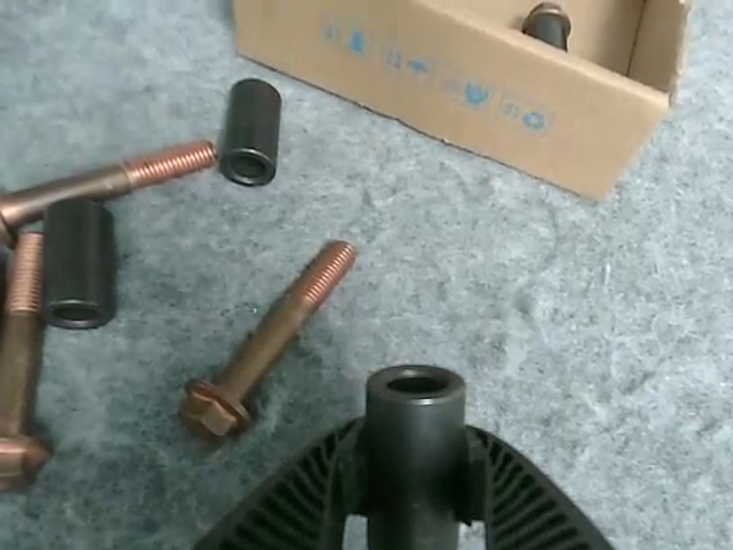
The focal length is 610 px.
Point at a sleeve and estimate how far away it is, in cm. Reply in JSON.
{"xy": [415, 472], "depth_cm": 11.7}
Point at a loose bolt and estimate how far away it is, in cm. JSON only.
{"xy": [271, 339], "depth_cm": 17.4}
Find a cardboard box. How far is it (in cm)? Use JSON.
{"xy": [458, 88], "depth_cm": 21.0}
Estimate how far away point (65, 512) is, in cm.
15.1
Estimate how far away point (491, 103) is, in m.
0.21
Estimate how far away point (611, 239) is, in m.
0.23
